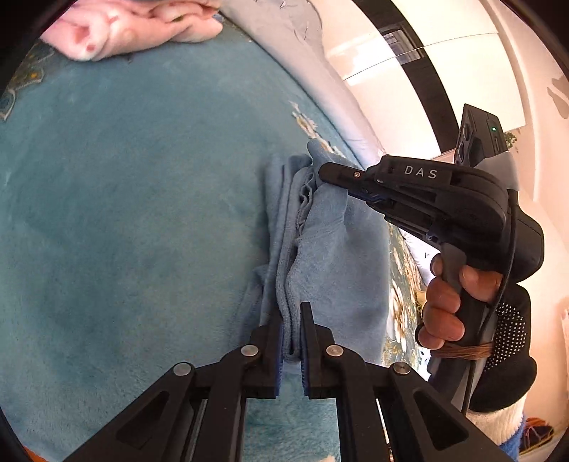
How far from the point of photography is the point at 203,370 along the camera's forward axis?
0.220ft

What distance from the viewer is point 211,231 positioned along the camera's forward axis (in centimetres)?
13.5

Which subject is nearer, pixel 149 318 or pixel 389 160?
pixel 149 318

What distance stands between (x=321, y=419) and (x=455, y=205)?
200mm

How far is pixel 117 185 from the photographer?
8.8cm

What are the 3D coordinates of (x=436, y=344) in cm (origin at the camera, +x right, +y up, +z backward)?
(9.5, -6.0, -10.8)

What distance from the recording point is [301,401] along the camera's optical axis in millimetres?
146

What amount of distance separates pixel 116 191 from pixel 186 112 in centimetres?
10.0

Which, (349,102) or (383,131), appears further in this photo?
(383,131)

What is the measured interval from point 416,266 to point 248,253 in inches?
41.03

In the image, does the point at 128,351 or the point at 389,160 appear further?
the point at 389,160

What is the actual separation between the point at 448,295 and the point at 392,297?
0.344m

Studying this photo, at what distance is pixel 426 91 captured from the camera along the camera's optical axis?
3.821 feet

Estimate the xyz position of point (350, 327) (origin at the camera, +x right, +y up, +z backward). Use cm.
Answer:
(4.9, -6.1, -16.2)

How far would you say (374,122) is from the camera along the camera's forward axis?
152.1 cm

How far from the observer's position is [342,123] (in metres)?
0.504

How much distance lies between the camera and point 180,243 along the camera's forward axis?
0.114m
